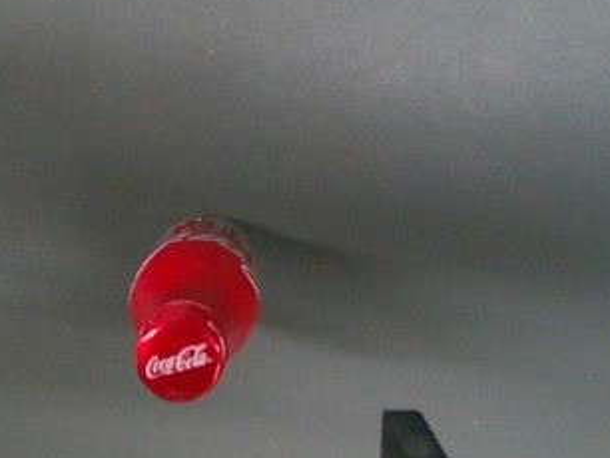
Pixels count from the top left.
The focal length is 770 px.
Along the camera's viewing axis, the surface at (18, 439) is 0.409 m out.
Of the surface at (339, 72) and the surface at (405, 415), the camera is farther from the surface at (339, 72).
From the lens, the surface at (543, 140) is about 0.418 m away.
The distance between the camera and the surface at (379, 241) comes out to 0.415 m.
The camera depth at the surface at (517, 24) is 0.410 m.
